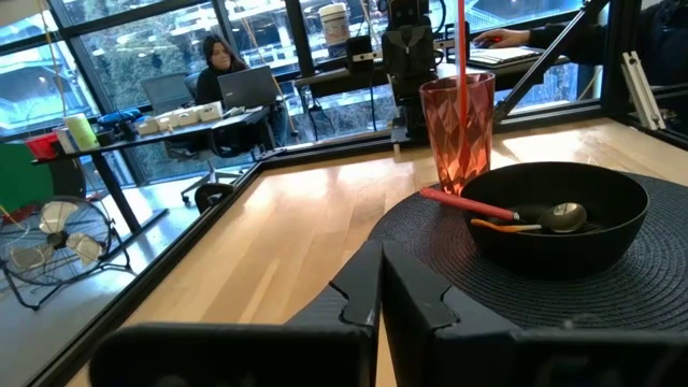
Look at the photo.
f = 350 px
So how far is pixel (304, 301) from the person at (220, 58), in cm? Roughly 259.3 cm.
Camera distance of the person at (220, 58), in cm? Roughly 252.8 cm.
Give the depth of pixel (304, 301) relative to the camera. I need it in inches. Roughly 14.2 in.
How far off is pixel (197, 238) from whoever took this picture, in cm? Roughly 54.7 cm.
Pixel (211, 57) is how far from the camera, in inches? Roughly 99.4 in.
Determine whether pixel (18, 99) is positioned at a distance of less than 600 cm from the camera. Yep.
